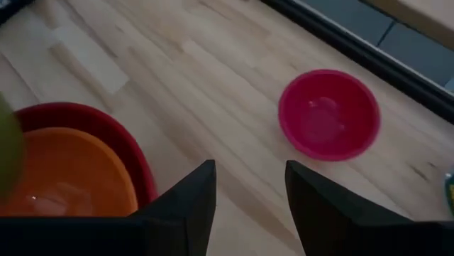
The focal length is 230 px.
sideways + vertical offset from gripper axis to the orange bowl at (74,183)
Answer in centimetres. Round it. Left: 20 centimetres and down: 10 centimetres.
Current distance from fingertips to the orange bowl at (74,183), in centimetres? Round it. 26 centimetres.
